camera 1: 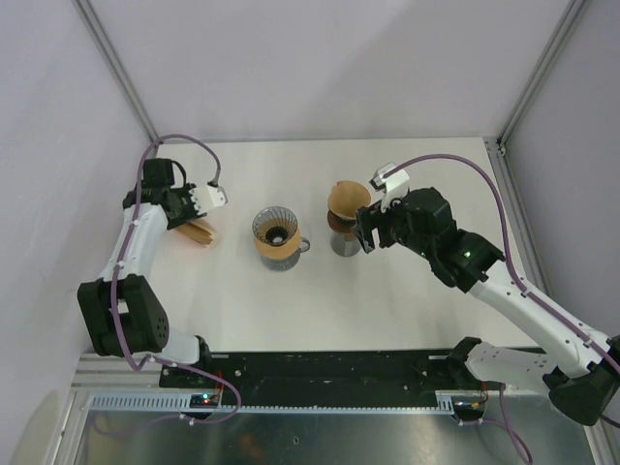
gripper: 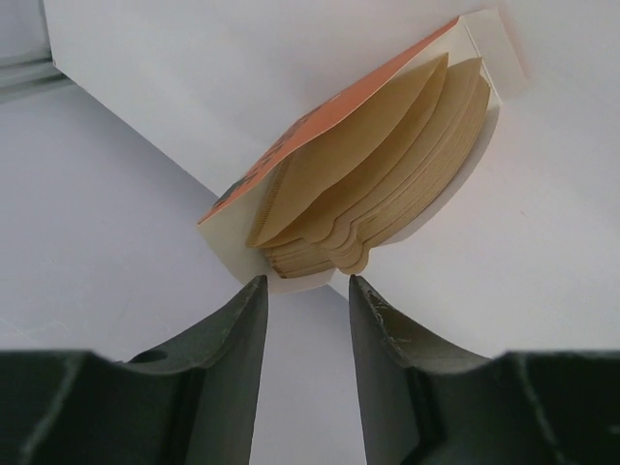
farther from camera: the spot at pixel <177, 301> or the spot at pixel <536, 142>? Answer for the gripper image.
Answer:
The spot at pixel <177, 301>.
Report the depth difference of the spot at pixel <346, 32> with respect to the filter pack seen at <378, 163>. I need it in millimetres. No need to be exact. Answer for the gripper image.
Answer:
Around 41 mm.
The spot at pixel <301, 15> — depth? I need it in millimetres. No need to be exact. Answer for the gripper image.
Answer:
Around 243 mm.
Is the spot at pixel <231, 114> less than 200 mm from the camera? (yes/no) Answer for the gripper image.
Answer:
No.
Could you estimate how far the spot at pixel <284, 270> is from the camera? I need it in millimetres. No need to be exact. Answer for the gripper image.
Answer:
Around 218 mm.
